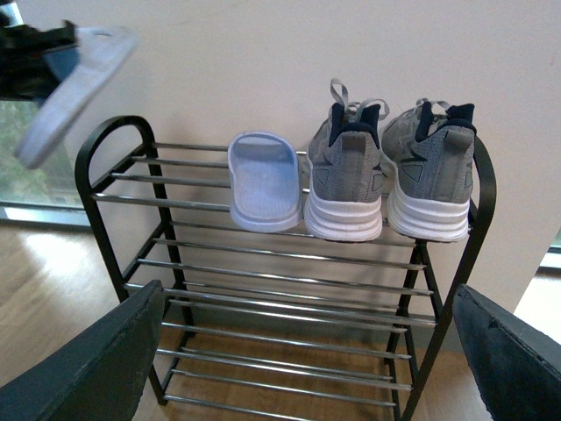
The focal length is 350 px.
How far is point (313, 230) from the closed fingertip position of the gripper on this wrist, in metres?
0.267

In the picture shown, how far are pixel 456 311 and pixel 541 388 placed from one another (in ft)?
0.100

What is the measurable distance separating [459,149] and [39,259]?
135.3 cm

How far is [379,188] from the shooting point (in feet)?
1.147

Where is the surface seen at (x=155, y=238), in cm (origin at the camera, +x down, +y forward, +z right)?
(4.2, 62.1, -22.3)

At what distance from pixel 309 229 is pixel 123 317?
0.301 meters

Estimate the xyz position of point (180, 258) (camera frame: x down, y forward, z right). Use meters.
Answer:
(0.090, 0.717, -0.207)

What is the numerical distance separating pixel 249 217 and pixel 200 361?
553 mm

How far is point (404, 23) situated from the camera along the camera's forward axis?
460 millimetres

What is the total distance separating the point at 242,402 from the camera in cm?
74.2

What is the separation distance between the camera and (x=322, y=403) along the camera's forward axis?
74.1cm

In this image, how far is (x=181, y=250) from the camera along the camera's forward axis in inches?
28.67

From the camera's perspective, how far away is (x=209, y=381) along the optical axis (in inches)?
30.53

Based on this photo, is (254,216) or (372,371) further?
(372,371)

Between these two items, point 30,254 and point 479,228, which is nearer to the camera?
point 479,228

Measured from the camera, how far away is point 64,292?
1064mm

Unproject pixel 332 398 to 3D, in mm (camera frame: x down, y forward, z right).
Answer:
(391, 737, 110)

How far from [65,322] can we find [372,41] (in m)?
1.027

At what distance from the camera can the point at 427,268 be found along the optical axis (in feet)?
1.820

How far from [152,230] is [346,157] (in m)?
0.506

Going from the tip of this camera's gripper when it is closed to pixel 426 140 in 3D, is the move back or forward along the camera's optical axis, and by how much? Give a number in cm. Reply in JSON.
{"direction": "forward", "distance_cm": 22.0}

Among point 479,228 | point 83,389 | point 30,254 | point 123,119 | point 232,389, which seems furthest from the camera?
point 30,254

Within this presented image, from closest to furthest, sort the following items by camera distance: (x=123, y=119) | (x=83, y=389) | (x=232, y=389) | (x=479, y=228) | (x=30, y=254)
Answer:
1. (x=83, y=389)
2. (x=479, y=228)
3. (x=123, y=119)
4. (x=232, y=389)
5. (x=30, y=254)

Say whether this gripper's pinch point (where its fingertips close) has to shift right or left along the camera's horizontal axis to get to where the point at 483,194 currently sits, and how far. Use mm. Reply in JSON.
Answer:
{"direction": "right", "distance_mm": 185}

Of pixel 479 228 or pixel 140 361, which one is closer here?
pixel 140 361

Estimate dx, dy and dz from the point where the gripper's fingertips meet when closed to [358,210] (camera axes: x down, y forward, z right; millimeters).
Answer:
(-26, 244, 69)

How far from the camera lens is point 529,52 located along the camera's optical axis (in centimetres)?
46.3
